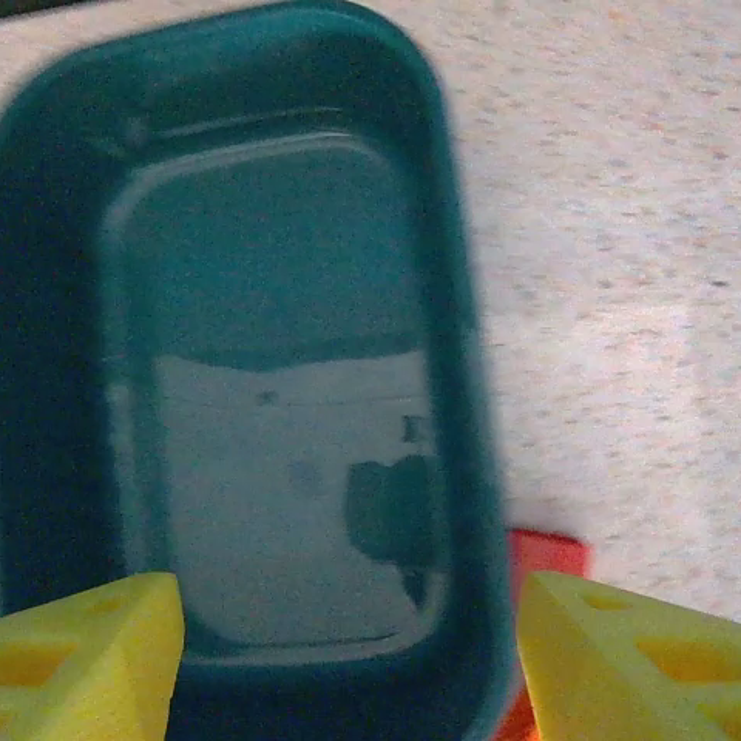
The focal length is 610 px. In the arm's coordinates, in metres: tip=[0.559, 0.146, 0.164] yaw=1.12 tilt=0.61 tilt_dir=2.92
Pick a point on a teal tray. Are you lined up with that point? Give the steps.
Teal tray: at (229, 312)
Going straight down, the gripper lands at: (403, 513)
Error right in the picture ~ -0.069 m
Error up in the picture ~ 0.081 m
Picture right, in the arm's axes = (cos(yaw), sin(yaw)) = (cos(1.12), sin(1.12)) = (0.436, 0.900)
Picture up, in the arm's axes = (-sin(yaw), cos(yaw)) = (-0.900, 0.436)
Move = error right * picture right + error up * picture up = -0.069 * (0.436, 0.900) + 0.081 * (-0.900, 0.436) = (-0.103, -0.027) m
New position = tip + move = (0.559, 0.146) + (-0.103, -0.027) = (0.456, 0.119) m
Distance to move = sqrt((-0.103)**2 + (-0.027)**2) = 0.106 m
Lined up (within 0.02 m)? 0.106 >= 0.02, so no
